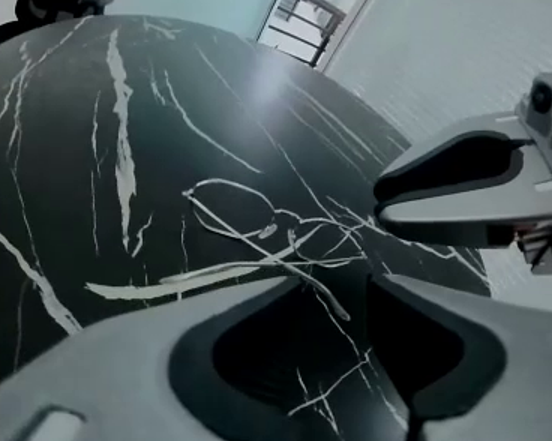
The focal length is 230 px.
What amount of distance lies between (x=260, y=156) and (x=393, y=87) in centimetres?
57.4

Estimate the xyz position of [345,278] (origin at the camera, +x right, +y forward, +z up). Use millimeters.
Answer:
(56, 185, -50)

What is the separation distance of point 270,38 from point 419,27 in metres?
1.699

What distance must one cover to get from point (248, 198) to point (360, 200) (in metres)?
0.137

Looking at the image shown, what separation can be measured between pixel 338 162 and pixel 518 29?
568 mm

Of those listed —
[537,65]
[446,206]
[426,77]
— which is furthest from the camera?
[426,77]

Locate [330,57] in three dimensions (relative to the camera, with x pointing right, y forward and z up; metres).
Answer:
(0.192, 0.734, 0.647)

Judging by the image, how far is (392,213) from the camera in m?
0.117

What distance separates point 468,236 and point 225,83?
35.1 cm

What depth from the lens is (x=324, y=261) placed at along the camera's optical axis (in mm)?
188

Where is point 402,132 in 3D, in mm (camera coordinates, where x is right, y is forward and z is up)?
(358, 542, 245)

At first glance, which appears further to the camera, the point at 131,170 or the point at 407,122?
the point at 407,122

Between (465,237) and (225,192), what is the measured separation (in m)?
0.176

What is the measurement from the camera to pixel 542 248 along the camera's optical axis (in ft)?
0.278

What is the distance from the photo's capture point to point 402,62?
1.606 feet

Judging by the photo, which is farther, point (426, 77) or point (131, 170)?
point (426, 77)

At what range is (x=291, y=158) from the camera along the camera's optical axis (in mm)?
257

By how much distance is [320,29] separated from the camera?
1.605 m

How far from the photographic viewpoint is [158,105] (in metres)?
0.222

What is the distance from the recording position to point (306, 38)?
1690 mm

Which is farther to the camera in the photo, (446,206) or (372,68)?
(372,68)

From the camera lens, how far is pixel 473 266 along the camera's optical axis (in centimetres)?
25.2

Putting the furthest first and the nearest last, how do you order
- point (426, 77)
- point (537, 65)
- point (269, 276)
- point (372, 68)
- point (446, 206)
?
point (372, 68), point (426, 77), point (537, 65), point (269, 276), point (446, 206)
